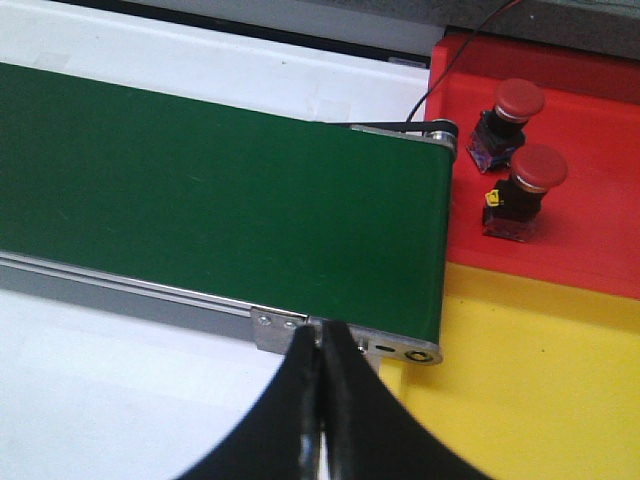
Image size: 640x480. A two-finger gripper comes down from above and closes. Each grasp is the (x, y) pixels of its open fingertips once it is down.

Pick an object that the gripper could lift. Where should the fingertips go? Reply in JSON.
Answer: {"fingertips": [[486, 169], [562, 209]]}

